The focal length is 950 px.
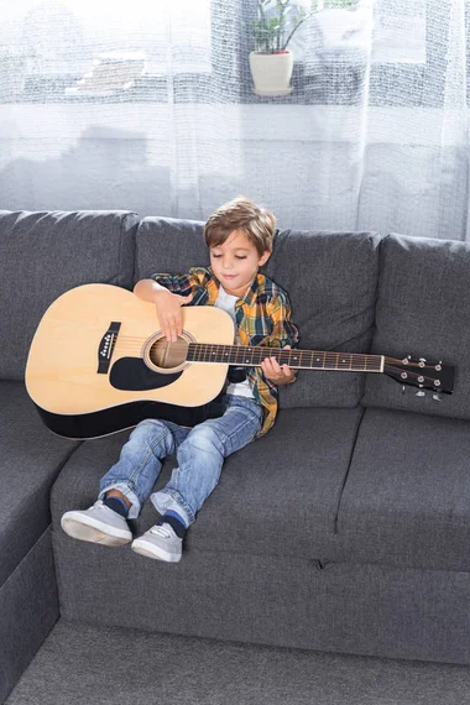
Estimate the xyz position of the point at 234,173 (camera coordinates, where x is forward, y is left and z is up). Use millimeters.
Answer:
(2825, 2, 532)

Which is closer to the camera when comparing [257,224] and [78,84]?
[257,224]

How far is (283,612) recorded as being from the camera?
2.12 m

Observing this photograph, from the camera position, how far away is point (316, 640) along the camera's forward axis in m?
2.13

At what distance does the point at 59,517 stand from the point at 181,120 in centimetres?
125

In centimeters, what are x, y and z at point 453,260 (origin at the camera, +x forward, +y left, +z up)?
(234, -54, 23)

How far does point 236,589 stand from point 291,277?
0.79 m

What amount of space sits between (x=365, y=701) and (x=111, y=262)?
1.25 metres

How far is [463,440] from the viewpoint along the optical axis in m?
2.23

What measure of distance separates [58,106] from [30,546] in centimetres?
141

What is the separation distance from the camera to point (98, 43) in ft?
9.18

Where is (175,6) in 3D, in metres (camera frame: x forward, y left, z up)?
(2.69, 0.17, 0.98)

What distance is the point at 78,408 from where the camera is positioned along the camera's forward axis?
2216mm

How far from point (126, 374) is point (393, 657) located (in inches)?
34.6

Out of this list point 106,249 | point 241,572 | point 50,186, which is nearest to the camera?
point 241,572

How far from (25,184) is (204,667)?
163 centimetres

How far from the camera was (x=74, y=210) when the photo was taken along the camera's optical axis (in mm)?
2902

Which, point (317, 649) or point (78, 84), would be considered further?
point (78, 84)

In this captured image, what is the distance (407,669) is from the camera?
212 cm

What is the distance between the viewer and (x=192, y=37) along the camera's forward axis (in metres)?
2.71

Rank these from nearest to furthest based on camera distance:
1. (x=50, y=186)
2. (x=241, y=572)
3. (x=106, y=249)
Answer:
(x=241, y=572)
(x=106, y=249)
(x=50, y=186)

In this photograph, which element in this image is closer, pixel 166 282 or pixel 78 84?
pixel 166 282

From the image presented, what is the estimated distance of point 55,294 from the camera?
2513 mm
